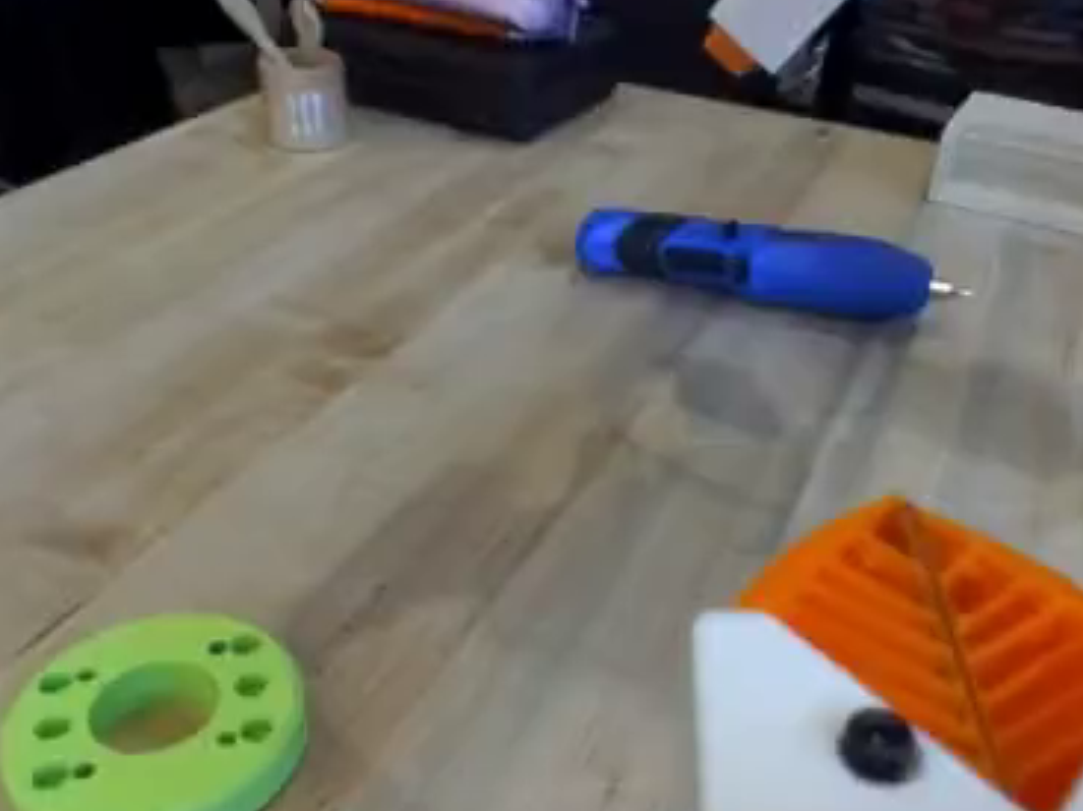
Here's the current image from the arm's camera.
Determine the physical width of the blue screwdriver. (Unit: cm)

4.3 centimetres

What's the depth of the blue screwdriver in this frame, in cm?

59.7 centimetres

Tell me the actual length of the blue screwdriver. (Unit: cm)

23.2 centimetres

